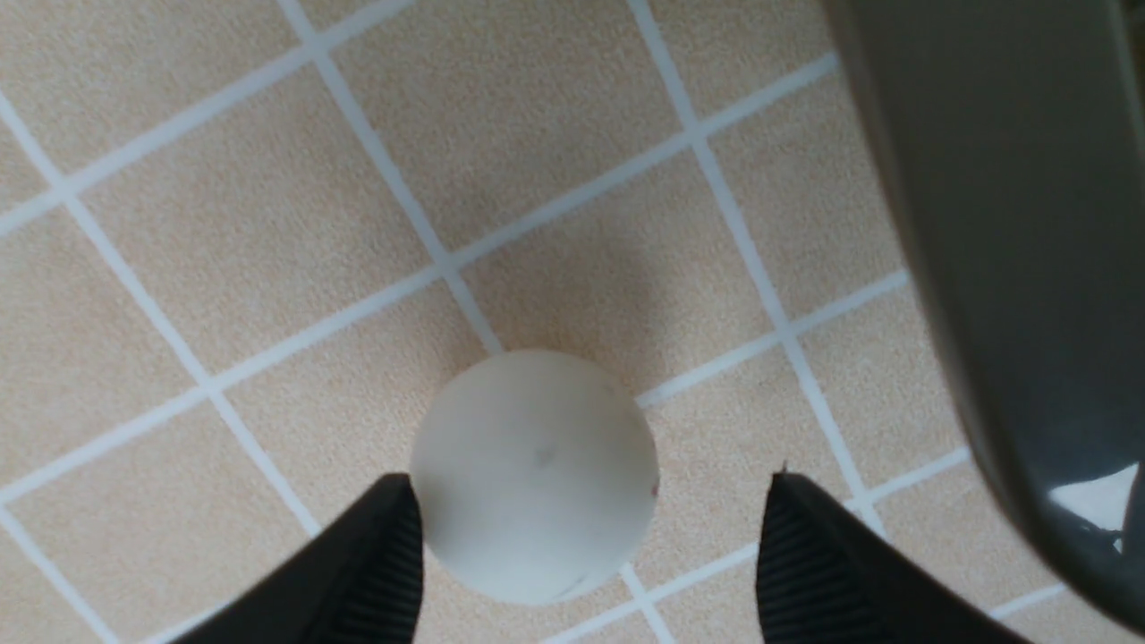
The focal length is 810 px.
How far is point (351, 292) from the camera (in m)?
0.135
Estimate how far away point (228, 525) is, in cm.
14.7
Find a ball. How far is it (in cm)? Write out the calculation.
Pixel: (534, 470)
Edge pixels: (507, 353), (565, 600)
Size in the image = sqrt((565 - 507)^2 + (600 - 353)^2) = 254 px
Actual size: about 3.6 cm
Depth = focal length * actual size / size in the image = 810 * 3.6 / 254 = 11.5 cm
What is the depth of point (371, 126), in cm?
12.7
